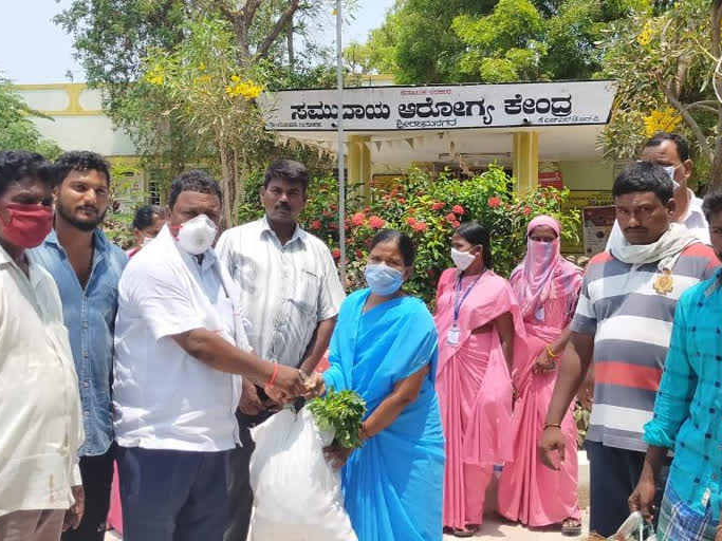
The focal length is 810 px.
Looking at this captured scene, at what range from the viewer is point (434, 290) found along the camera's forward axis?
25.1 ft

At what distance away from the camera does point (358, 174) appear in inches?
566

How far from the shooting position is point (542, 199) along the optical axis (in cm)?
794

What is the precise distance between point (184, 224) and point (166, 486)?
1.01 meters

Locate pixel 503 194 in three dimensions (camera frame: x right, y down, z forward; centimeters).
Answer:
(141, -74, 803)

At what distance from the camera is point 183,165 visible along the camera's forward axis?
17722 millimetres

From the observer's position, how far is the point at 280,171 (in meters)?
3.92

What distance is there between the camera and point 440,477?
3710 millimetres

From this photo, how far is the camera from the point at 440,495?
3724 millimetres

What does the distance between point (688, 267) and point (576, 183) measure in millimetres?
17356

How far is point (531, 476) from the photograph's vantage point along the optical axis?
536 centimetres

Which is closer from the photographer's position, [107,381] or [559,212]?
[107,381]

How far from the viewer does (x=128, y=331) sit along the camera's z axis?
309cm

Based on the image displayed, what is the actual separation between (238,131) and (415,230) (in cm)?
384

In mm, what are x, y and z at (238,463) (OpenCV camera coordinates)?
(-552, 868, 3664)

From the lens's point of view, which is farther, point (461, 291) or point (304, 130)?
point (304, 130)

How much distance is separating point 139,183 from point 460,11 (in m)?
8.99

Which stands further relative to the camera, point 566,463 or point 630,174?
point 566,463

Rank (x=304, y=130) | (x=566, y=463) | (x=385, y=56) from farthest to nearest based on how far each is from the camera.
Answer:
(x=385, y=56) > (x=304, y=130) > (x=566, y=463)

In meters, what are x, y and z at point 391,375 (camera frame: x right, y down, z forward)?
(0.13, 0.46, 3.54)

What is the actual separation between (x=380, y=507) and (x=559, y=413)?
0.90 meters

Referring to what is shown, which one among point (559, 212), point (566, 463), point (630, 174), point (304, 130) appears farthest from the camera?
point (304, 130)

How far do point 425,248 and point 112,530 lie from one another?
3.77m
